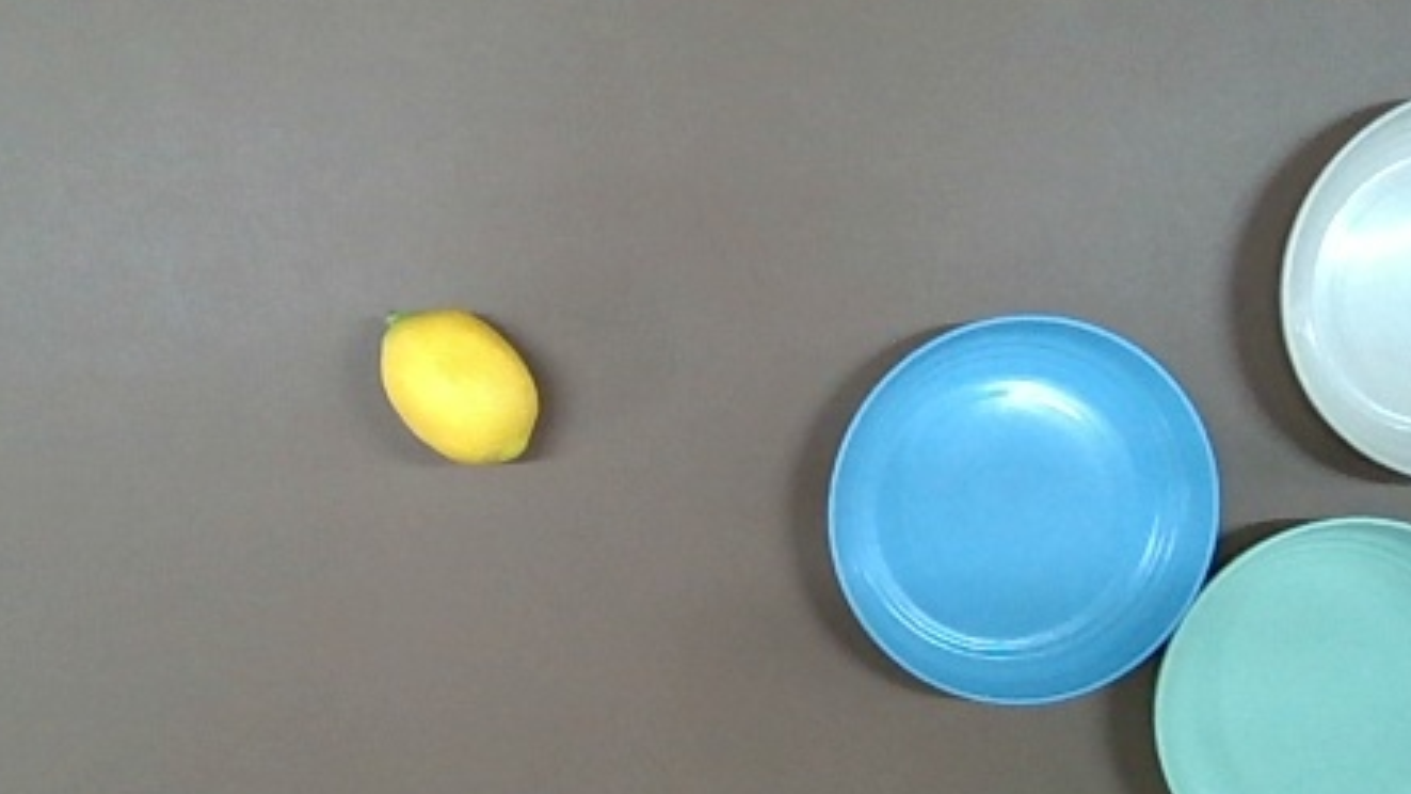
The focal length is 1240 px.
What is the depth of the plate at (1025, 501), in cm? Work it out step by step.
Actual size ≈ 19.5 cm
Edges: (830, 510), (1217, 510)
Size in pixels = 1217 − 830 = 387 px
Depth = focal length × actual size ÷ size in pixels = 1240 × 19.5 ÷ 387 = 62.5 cm
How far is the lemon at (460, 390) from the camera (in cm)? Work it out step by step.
Actual size ≈ 7.4 cm
Edges: (460, 312), (460, 462)
Size in pixels = 462 − 312 = 150 px
Depth = focal length × actual size ÷ size in pixels = 1240 × 7.4 ÷ 150 = 61.2 cm
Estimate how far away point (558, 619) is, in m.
0.657
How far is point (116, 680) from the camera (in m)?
0.662
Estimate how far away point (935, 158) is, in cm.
63.5
